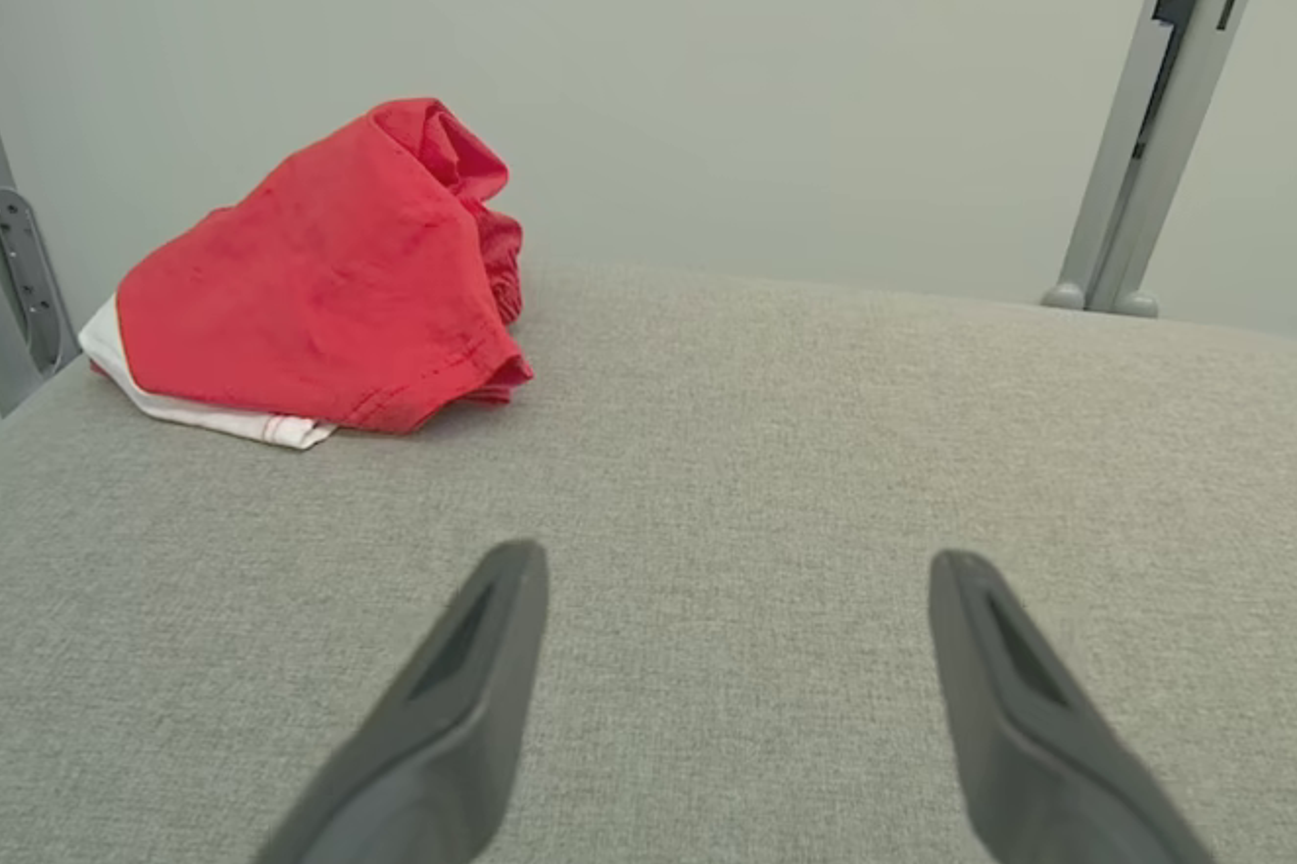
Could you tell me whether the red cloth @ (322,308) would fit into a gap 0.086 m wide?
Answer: nope
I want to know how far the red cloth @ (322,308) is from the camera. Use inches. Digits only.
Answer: 14.5
